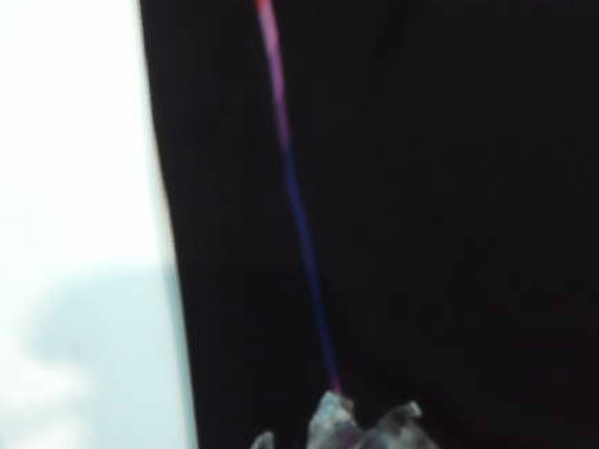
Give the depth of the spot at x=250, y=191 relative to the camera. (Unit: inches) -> 7.9
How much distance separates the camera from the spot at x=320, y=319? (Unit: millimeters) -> 197
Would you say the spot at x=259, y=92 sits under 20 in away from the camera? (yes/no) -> Yes.
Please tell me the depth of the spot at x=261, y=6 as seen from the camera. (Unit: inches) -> 8.8
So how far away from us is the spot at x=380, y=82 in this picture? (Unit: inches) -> 9.0
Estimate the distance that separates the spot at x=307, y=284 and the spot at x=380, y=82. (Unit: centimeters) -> 8.2
